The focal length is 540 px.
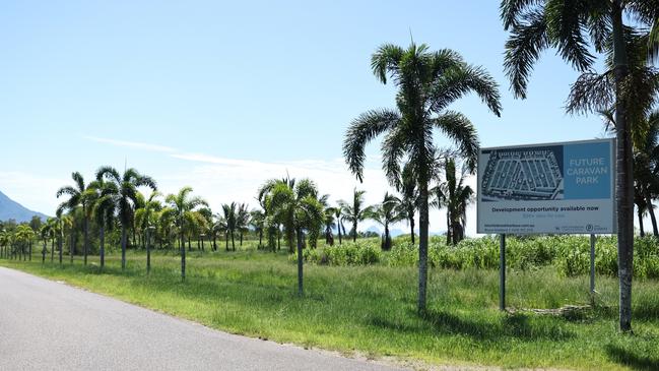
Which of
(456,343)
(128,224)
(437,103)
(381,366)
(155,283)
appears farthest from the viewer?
(128,224)

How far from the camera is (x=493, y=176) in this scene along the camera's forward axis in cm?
1825

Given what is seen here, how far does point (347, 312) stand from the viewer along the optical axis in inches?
602

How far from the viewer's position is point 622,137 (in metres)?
12.5

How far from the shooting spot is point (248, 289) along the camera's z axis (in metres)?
22.7

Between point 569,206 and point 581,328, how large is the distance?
16.5 feet

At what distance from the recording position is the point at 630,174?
12.6 metres

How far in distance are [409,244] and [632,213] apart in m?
29.2

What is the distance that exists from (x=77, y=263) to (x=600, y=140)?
1988 inches

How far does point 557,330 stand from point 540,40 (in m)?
7.67

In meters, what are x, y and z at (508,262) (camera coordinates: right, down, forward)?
(9.81, 4.24, 29.52)

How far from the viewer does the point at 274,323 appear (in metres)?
13.1

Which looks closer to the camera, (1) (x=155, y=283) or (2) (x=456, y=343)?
(2) (x=456, y=343)

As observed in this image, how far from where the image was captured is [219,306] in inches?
648

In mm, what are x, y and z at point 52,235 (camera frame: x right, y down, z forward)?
(-38287, 6872, 74250)

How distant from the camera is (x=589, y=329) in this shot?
42.0ft

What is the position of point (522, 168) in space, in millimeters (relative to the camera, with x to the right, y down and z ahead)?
(6398, -572, 17828)

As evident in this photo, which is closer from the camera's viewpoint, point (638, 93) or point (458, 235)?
point (638, 93)

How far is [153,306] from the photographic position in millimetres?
16828

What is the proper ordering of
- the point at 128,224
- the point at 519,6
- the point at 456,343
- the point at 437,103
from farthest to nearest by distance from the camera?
the point at 128,224 > the point at 437,103 > the point at 519,6 > the point at 456,343

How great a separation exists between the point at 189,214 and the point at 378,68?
66.1 feet

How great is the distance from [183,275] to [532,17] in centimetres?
2299

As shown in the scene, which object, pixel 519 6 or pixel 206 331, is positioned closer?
pixel 206 331
